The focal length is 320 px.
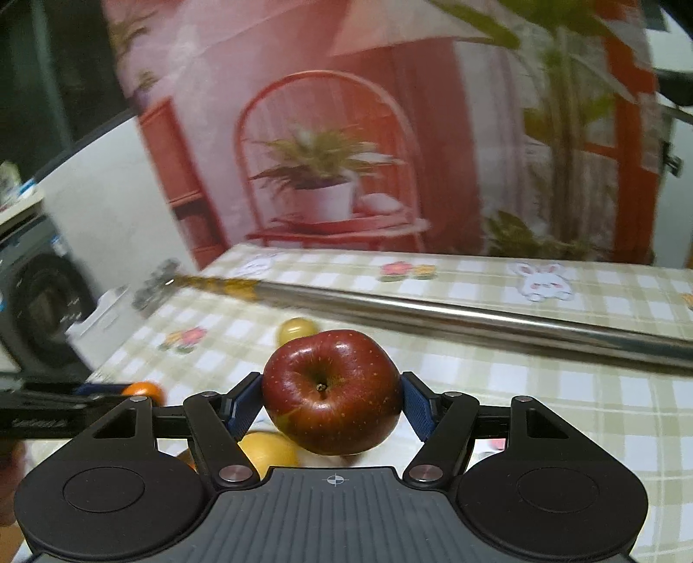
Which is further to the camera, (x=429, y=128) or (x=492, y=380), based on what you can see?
(x=429, y=128)

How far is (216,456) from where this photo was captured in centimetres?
6.2

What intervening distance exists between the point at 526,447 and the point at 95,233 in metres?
1.650

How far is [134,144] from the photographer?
104.6 cm

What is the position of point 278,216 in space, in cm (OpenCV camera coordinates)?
(-13.6, -21.6, 77.6)

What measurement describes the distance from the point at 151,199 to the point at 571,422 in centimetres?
148.1

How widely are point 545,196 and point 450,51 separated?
0.316m

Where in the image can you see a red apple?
(331, 390)

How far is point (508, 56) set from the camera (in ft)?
1.193

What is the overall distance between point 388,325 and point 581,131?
1.621ft

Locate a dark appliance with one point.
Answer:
[39, 312]

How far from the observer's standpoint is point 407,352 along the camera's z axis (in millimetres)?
320

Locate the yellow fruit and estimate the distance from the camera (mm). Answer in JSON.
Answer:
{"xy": [267, 451], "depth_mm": 205}

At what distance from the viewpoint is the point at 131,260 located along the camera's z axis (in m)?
1.282

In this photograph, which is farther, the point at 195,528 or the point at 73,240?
the point at 73,240

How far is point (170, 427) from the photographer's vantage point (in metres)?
0.080

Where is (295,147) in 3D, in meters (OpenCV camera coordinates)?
(-0.083, -0.337, 0.638)

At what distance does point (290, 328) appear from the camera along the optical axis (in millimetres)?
332

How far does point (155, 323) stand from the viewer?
52.3 cm

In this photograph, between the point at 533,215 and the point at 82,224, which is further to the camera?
the point at 82,224
